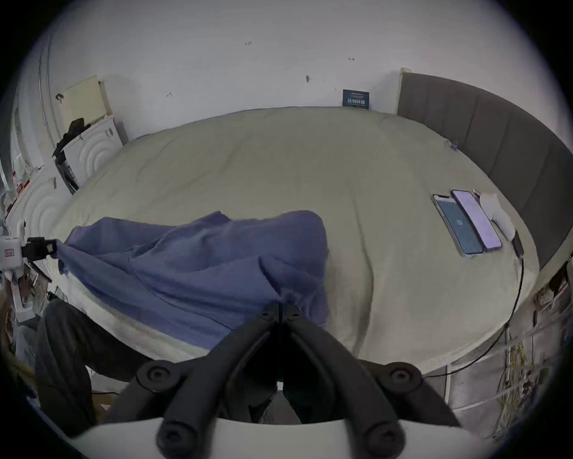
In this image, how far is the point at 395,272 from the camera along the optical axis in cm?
18.2

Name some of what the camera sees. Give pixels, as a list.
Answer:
- grey padded headboard [499, 145]

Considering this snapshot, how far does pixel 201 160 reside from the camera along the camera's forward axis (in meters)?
0.410

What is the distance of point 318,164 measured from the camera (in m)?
0.345

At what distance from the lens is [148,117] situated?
92.5 cm

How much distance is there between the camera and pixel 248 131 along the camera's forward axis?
541 millimetres

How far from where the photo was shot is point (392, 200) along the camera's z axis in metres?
0.263

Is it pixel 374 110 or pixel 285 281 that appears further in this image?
pixel 374 110

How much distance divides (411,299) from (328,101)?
1.170 meters

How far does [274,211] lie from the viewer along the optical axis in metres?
0.261

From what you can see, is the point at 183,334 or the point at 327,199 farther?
the point at 327,199

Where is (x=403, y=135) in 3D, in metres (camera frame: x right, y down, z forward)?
(0.410, -0.327, 0.463)

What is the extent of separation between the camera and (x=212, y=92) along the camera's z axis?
0.858 m

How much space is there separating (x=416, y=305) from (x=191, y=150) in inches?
25.93

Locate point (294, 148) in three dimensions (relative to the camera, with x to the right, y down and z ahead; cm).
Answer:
(2.0, -20.0, 40.5)

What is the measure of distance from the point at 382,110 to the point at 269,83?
29.92 inches

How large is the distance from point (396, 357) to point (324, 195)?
0.246m

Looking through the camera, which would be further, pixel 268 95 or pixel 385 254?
pixel 268 95
